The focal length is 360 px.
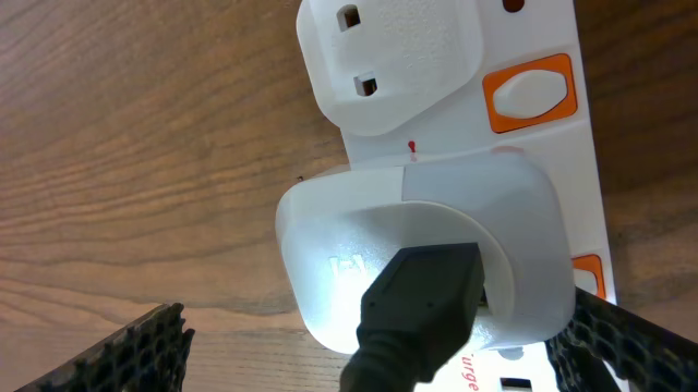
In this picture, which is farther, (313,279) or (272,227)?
(272,227)

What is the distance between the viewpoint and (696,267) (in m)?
0.105

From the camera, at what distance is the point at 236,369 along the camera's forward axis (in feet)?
0.660

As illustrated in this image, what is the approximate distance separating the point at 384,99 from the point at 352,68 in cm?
1.2

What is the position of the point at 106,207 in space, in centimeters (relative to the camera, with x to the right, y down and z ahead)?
(-14.0, 0.8, 20.6)

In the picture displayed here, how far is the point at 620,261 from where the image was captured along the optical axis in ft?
0.367

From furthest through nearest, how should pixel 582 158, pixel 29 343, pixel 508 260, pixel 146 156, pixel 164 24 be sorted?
pixel 29 343
pixel 146 156
pixel 164 24
pixel 582 158
pixel 508 260

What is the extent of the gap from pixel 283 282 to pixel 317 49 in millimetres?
110

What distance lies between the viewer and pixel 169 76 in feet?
0.526

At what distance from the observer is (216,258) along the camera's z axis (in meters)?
0.182

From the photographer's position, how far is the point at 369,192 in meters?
0.077

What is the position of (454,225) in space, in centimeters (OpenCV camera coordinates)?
(2.1, 0.6, 6.8)

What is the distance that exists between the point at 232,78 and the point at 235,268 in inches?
3.61

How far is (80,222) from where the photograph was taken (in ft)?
0.725

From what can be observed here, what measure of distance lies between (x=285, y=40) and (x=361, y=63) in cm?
5.2

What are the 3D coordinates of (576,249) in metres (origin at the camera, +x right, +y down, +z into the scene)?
(0.063, 0.015, 0.096)

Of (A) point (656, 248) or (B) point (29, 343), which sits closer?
(A) point (656, 248)

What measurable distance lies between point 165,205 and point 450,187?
0.164 metres

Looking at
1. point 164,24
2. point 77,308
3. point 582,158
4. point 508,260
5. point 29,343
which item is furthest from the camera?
point 29,343

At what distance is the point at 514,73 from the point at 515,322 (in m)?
0.058

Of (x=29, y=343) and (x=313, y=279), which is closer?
(x=313, y=279)

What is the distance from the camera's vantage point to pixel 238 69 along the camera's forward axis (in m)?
0.145

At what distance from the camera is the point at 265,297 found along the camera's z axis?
0.578 ft
